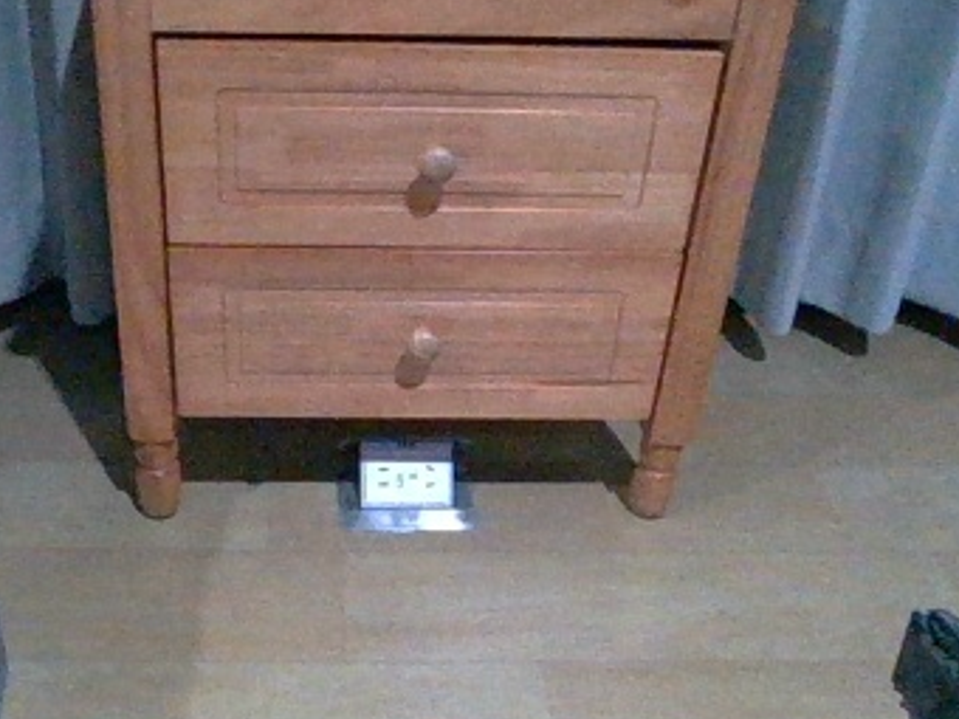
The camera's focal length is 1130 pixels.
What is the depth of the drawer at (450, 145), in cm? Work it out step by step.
Real span ≈ 37.1 cm
Opposite edges: (163, 140), (704, 150)
Apparent span = sqrt((704 - 163)^2 + (150 - 140)^2) = 541 px
Depth = focal length * real span / apparent span = 1130 * 37.1 / 541 = 77.5 cm
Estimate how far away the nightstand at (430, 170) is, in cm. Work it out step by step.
Real span ≈ 44.3 cm
Opposite edges: (108, 170), (754, 170)
Apparent span = 754 - 108 = 646 px
Depth = focal length * real span / apparent span = 1130 * 44.3 / 646 = 77.5 cm
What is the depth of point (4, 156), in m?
1.05
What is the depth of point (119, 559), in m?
0.90
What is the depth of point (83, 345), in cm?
118.1
